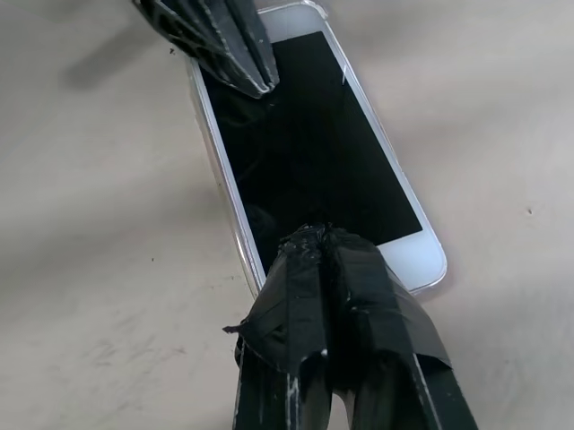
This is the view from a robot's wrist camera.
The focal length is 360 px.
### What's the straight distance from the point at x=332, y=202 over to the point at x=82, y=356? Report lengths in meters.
0.093 m.

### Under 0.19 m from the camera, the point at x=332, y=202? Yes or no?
Yes.

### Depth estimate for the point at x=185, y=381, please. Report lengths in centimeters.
10.6 cm.

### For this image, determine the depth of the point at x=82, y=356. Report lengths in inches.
4.3 in.

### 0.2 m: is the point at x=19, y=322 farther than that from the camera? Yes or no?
No.

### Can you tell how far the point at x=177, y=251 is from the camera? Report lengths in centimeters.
11.9 cm.

